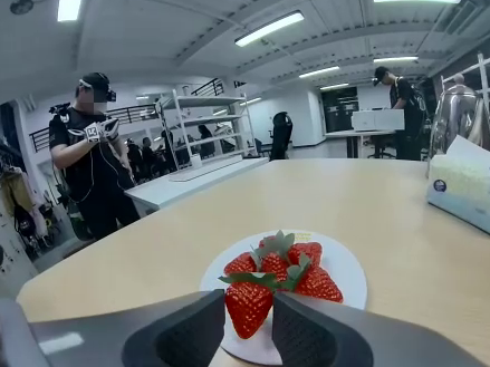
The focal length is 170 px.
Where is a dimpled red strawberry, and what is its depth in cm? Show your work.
Location: (243, 263)
Edge pixels: (228, 264), (256, 261)
Apparent size = √((256 − 228)² + (264 − 261)²) = 28 px
Physical size ≈ 2.6 cm
Distance = focal length × physical size ÷ apparent size = 170 × 2.6 ÷ 28 = 15.8 cm
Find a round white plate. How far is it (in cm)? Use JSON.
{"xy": [340, 263], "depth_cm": 14.1}
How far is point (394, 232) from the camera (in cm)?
16.9
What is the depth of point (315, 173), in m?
0.452
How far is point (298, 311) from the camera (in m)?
0.077
